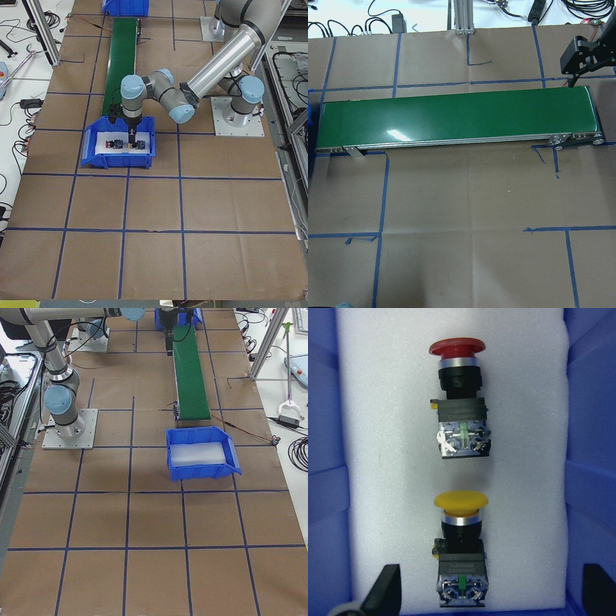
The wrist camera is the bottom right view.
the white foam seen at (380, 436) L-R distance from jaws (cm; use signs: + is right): -8.3
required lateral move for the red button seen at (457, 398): left
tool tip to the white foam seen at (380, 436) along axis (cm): 7.7
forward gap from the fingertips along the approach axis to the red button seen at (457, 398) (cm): 4.9
